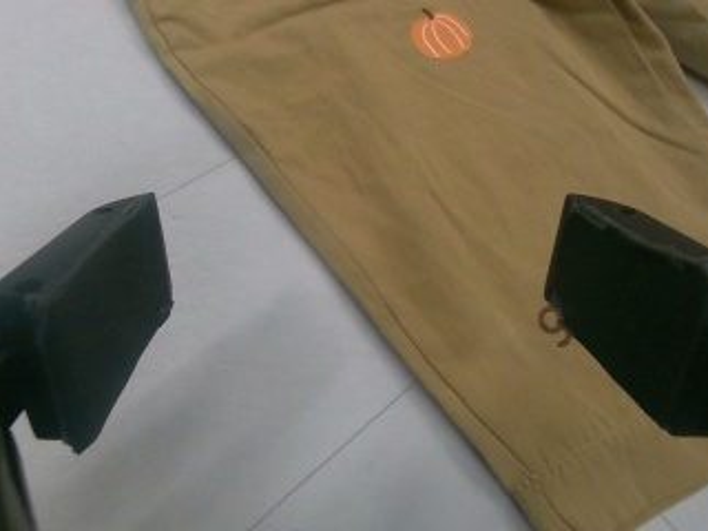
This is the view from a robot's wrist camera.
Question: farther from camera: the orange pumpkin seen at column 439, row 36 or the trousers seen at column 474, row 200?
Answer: orange pumpkin

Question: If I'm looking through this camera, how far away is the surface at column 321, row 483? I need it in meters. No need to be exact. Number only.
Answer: 0.12

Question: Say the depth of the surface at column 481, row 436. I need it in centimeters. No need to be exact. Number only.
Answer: 13

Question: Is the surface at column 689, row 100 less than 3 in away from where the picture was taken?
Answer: nope

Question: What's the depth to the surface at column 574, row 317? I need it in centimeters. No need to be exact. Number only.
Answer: 10

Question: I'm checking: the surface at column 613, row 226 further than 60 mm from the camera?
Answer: yep

